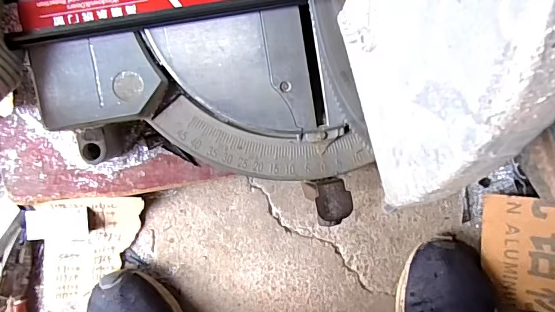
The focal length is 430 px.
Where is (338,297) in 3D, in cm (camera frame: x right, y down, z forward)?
(7.1, 16.9, 53.0)

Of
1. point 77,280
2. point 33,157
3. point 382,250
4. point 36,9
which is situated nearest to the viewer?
point 36,9

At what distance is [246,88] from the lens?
0.367m

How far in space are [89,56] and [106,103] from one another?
4.2 centimetres

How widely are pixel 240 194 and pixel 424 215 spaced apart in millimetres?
226

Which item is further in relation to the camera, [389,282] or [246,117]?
[389,282]

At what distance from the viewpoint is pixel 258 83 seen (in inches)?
14.52

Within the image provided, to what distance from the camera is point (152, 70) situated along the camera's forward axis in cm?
35.2

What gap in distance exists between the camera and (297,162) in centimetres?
40.4

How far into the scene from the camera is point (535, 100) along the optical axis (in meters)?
0.127

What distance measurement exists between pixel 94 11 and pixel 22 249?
282 mm

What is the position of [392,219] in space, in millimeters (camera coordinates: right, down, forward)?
(134, 75, 529)

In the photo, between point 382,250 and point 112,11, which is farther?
point 382,250

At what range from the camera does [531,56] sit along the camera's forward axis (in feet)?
0.380

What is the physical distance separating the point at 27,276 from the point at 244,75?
13.06 inches

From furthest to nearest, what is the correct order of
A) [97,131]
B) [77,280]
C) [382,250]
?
1. [382,250]
2. [77,280]
3. [97,131]

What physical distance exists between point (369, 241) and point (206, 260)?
0.641 ft

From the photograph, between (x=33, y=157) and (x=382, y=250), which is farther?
(x=382, y=250)

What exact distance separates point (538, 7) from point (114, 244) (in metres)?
0.458

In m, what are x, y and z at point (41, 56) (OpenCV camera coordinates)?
(-0.199, -0.084, 0.337)

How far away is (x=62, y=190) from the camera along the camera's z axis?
0.425 metres

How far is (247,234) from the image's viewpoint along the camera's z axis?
49.9 centimetres

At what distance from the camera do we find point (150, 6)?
1.078 feet
